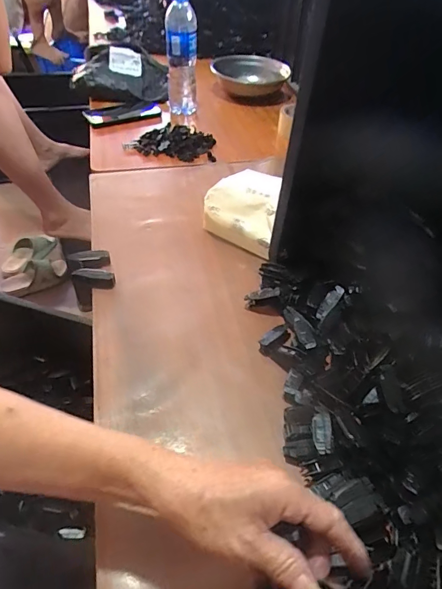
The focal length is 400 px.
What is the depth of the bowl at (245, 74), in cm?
109.8
